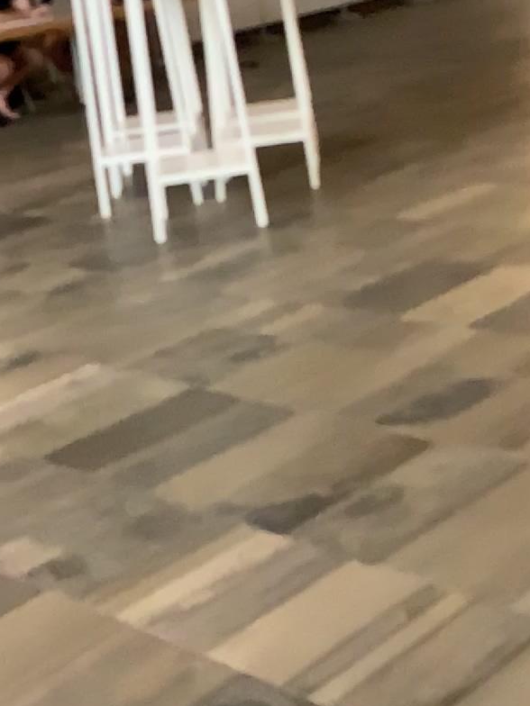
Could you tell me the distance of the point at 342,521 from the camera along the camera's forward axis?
3.32 metres

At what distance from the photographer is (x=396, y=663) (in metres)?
2.72

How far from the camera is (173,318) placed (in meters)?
4.92

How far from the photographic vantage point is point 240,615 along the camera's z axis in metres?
2.98

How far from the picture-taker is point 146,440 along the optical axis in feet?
13.0

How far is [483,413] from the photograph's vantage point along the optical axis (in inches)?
150

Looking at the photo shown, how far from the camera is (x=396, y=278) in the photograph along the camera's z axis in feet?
16.4
